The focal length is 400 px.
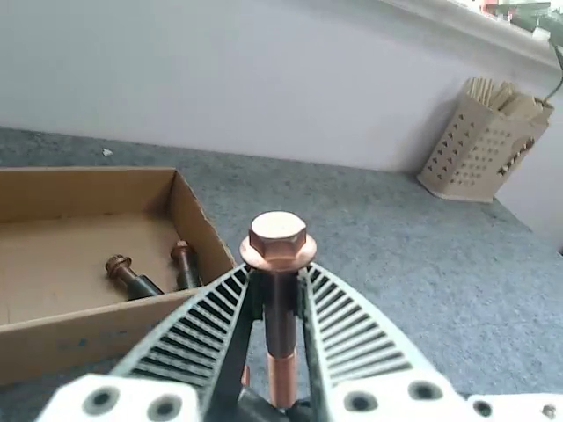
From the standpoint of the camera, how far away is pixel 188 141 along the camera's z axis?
0.50 meters

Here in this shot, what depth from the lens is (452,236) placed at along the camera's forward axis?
559 mm

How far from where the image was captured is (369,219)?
0.52 metres

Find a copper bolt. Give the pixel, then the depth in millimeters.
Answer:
[279, 242], 107 millimeters

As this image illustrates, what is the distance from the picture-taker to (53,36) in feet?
1.24

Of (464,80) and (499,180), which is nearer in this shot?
(464,80)

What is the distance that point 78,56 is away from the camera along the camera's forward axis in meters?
0.40

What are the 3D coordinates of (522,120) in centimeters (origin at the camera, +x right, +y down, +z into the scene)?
(36.2, -13.7, 59.8)

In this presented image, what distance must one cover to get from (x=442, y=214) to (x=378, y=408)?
584 millimetres

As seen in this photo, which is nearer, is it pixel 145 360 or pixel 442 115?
pixel 145 360

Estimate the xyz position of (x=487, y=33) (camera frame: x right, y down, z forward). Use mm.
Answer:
(273, -236, 529)

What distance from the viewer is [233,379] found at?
9.7 cm

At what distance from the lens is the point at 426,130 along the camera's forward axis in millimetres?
633

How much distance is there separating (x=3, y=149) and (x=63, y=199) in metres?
0.12

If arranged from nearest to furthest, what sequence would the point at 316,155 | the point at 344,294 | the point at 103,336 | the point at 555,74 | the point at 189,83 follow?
the point at 344,294, the point at 103,336, the point at 189,83, the point at 316,155, the point at 555,74

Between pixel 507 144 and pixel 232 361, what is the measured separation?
2.142ft

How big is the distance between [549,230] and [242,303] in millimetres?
1063

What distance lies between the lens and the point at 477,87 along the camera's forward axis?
59.4cm
